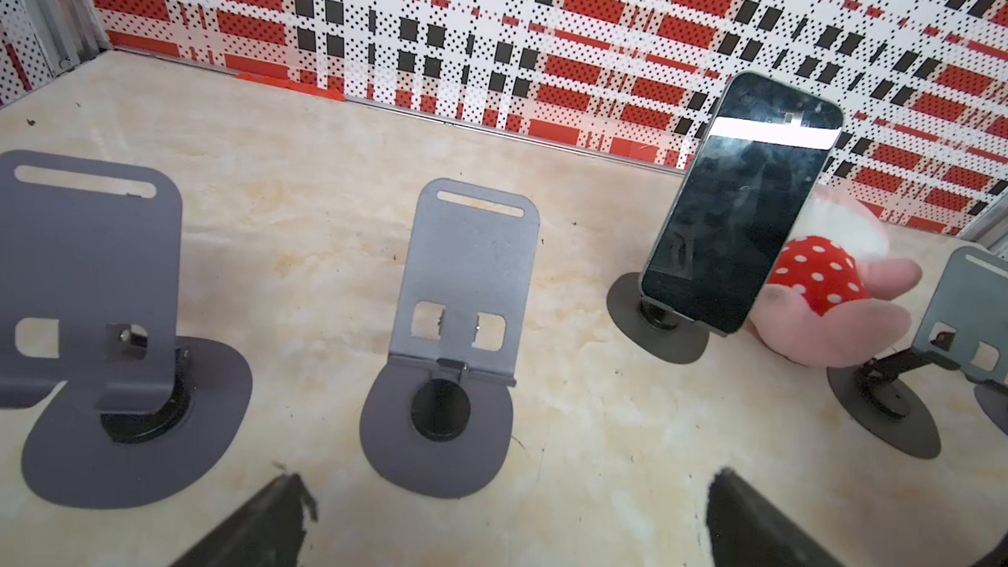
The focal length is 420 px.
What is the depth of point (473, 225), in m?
0.198
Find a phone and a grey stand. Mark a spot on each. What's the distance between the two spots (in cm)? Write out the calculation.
Phone: at (774, 127), depth ≈ 26.0 cm
Grey stand: at (435, 426), depth ≈ 23.0 cm
Gap across the image ≈ 25.8 cm
Depth gap = 26.0 - 23.0 = 3.0 cm
Distance = √(gap across the image² + depth gap²) = √(25.8² + 3.0²) = 26.0 cm
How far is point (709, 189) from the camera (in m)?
0.271
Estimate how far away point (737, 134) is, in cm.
26.5
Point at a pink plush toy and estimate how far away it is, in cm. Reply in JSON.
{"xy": [829, 318], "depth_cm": 30.4}
